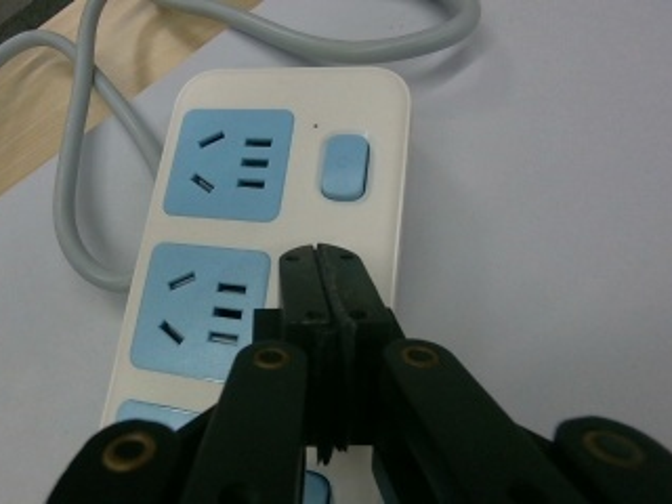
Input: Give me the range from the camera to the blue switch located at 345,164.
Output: 0.120 metres
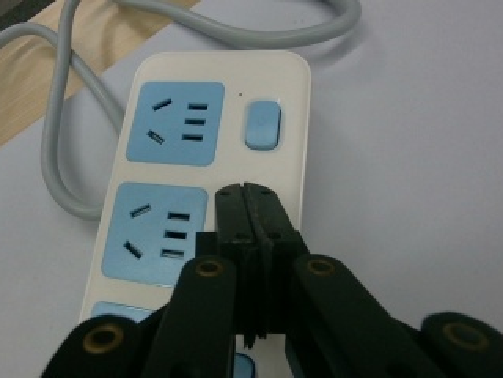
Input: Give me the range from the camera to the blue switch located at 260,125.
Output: 0.120 metres
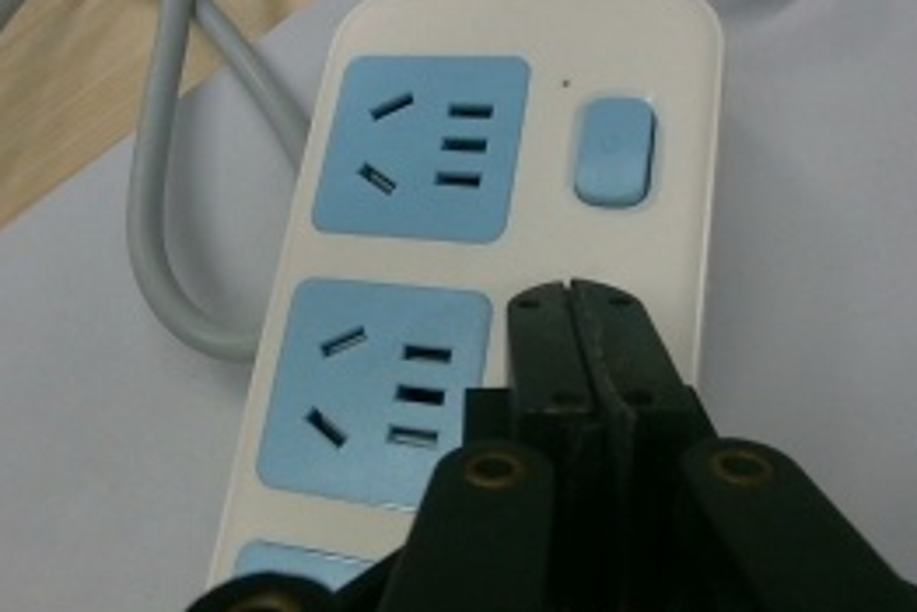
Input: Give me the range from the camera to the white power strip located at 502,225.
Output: 0.121 metres
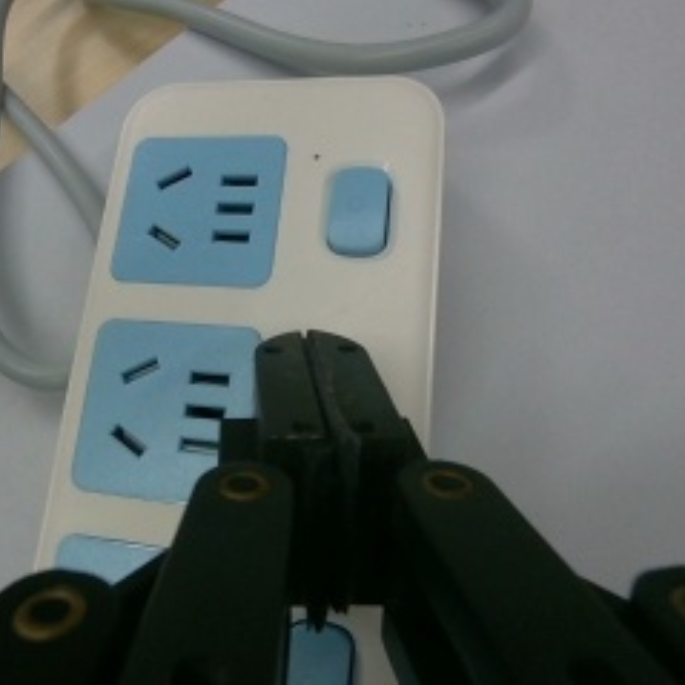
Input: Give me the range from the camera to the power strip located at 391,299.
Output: 0.116 metres
